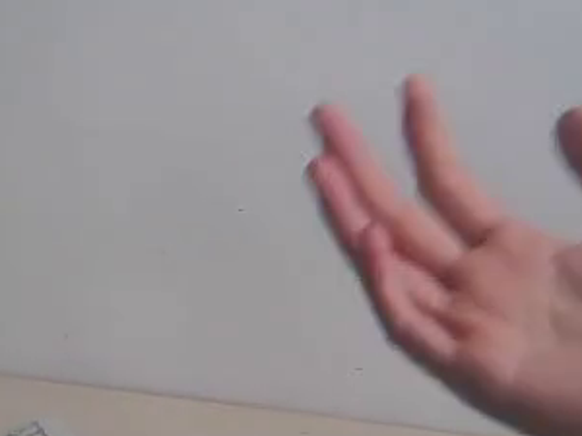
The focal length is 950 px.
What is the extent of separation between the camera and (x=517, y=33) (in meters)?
0.64

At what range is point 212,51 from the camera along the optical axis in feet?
2.26

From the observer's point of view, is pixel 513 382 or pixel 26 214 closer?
pixel 513 382

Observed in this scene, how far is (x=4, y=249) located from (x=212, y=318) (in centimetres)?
18.9

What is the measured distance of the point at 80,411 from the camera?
75.9 cm

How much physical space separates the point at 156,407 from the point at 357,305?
188 millimetres

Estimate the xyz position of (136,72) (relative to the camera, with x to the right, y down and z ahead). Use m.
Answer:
(-0.115, -0.109, 0.708)

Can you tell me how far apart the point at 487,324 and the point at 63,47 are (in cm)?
49.6

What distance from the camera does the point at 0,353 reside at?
82.2cm

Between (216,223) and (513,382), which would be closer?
(513,382)

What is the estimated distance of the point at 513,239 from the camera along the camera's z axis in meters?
0.33

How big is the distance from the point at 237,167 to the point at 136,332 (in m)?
0.17

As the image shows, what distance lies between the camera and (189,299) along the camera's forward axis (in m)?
0.76

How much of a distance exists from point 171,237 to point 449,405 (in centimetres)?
24.6

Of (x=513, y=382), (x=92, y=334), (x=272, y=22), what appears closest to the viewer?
(x=513, y=382)

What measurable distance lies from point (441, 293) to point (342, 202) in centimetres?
4.6

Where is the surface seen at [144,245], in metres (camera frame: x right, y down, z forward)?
(-0.116, 0.021, 0.753)

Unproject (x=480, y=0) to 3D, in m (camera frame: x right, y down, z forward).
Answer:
(0.119, -0.138, 0.638)

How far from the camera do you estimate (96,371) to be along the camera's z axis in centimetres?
80.3

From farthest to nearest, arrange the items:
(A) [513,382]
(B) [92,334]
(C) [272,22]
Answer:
(B) [92,334] → (C) [272,22] → (A) [513,382]

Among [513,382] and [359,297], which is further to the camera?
[359,297]

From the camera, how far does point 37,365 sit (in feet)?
2.67

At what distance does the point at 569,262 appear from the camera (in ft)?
1.04
